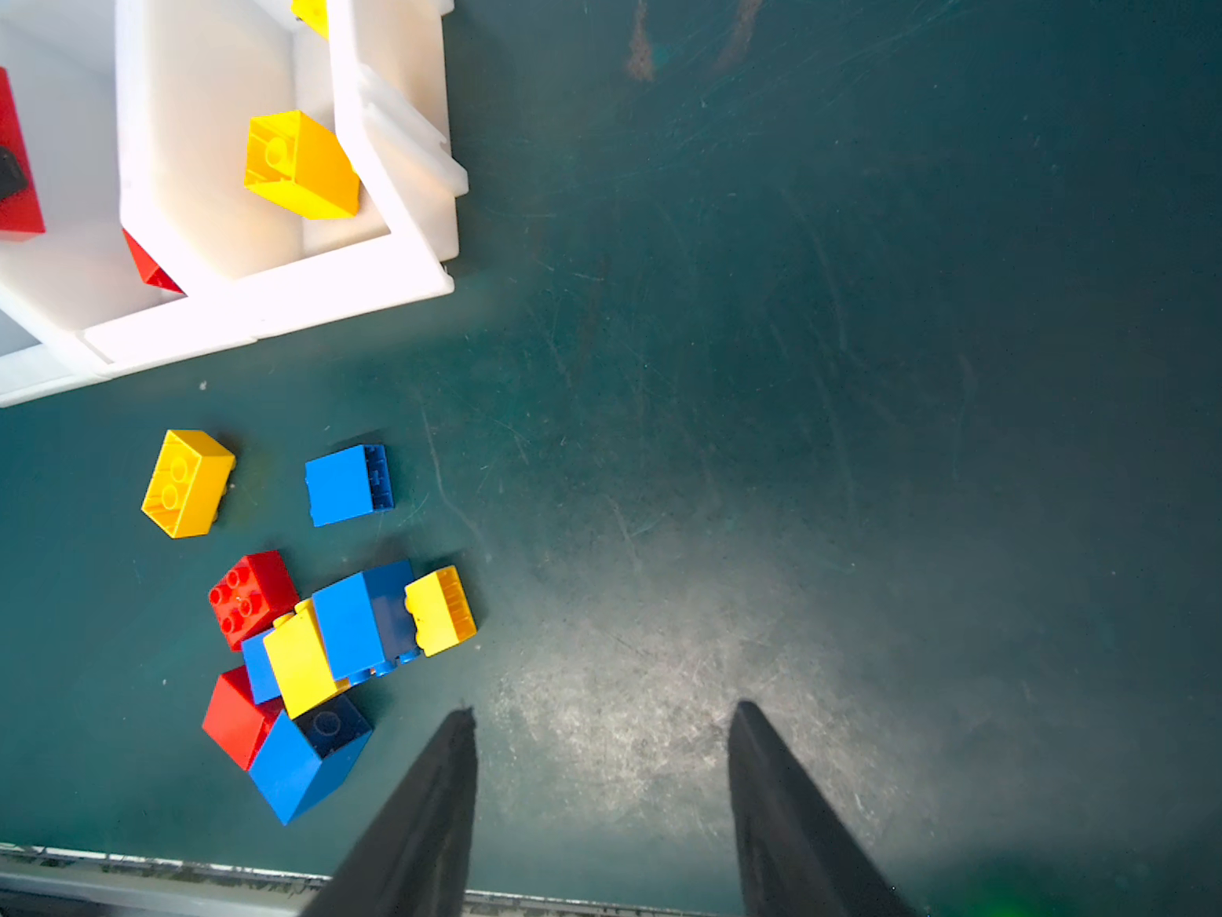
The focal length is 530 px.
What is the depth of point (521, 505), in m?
0.24
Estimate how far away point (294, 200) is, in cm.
26.1
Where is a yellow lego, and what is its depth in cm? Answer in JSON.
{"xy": [187, 485], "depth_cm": 29.2}
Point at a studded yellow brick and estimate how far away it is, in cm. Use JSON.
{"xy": [433, 597], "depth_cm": 24.1}
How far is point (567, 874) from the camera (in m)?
0.23
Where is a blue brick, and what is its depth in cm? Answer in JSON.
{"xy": [349, 488], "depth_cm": 26.1}
